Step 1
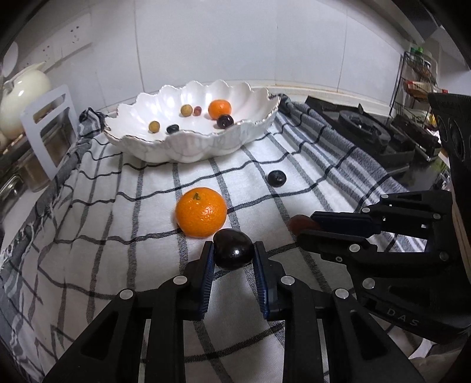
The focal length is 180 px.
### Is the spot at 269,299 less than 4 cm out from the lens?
No.

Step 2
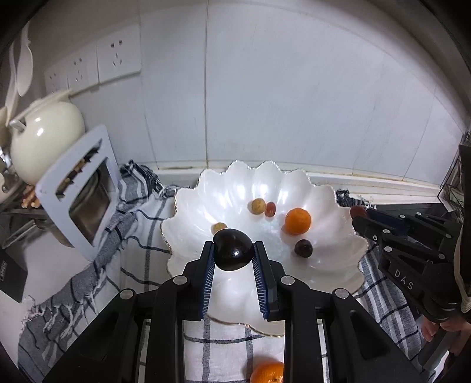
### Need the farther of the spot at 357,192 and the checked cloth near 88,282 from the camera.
spot at 357,192

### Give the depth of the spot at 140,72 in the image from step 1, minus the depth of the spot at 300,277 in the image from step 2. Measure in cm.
6.5

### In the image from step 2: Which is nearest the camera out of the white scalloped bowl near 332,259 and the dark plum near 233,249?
dark plum

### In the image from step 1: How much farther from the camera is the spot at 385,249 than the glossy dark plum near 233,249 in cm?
3.2

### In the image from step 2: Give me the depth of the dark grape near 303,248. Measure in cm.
25.2

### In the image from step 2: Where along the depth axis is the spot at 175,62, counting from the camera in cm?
21.4

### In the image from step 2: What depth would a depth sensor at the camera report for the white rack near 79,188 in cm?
19.5

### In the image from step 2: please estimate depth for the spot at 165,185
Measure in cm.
35.7

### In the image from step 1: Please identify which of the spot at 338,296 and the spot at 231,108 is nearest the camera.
spot at 338,296

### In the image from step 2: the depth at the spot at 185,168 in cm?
35.9

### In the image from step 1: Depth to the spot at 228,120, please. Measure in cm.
28.5

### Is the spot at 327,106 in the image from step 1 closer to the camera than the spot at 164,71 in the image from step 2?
No.

